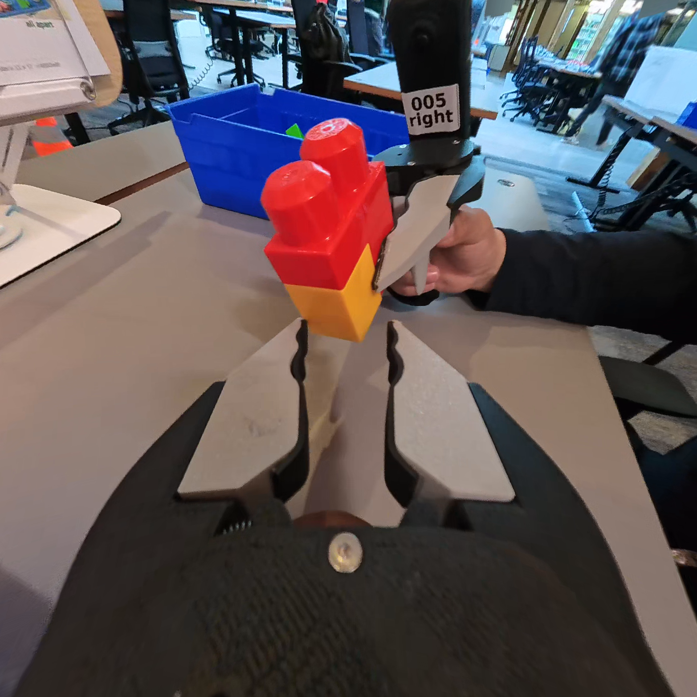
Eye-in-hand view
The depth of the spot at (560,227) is 96 in.
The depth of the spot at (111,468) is 7 in.
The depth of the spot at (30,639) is 5 in.
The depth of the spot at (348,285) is 5 in.
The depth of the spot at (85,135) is 85 in.
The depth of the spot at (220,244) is 13 in.
